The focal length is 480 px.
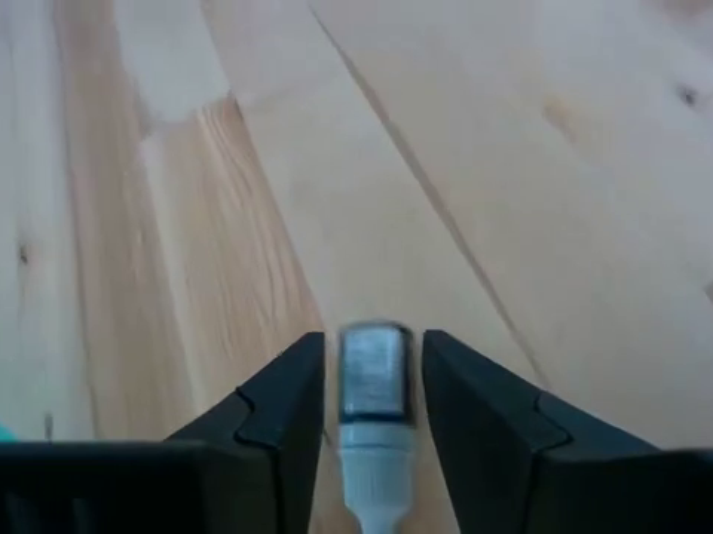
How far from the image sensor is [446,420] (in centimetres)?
8.9

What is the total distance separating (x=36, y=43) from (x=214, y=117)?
0.152 m

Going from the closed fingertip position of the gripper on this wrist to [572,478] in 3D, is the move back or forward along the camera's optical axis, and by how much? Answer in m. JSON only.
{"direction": "back", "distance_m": 0.058}

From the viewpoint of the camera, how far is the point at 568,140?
144 millimetres

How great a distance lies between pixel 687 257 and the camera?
120 mm

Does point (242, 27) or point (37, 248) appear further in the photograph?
point (242, 27)

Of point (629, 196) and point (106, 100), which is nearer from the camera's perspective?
point (629, 196)

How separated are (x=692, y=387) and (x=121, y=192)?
0.191 meters

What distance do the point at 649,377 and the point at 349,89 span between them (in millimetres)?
131

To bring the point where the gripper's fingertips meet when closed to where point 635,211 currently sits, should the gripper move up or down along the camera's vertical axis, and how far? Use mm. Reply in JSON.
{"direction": "up", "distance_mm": 35}

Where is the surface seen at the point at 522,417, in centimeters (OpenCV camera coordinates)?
(2.3, 2.1, 6.7)

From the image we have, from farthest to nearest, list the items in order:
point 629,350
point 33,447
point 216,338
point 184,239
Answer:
point 184,239, point 216,338, point 629,350, point 33,447

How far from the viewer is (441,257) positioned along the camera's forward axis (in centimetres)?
13.7

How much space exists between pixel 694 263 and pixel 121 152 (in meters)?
0.201

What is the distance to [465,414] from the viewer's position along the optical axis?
8.0cm

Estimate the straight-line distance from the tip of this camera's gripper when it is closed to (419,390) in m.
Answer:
0.017

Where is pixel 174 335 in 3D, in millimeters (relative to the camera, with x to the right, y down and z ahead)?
(-57, 22, 148)

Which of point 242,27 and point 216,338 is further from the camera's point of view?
point 242,27

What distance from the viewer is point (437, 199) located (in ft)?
0.478

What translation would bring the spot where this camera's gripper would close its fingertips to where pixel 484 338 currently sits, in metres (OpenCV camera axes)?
(0.028, -0.002, 0.014)

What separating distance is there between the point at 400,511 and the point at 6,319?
157 mm

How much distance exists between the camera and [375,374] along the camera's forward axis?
108mm

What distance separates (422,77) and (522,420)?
13.5cm

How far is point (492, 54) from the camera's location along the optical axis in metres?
0.166

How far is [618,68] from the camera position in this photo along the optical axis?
150 mm

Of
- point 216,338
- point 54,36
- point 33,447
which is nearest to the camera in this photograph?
point 33,447

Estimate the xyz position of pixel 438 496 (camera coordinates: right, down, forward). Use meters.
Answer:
(0.019, 0.053, 0.110)
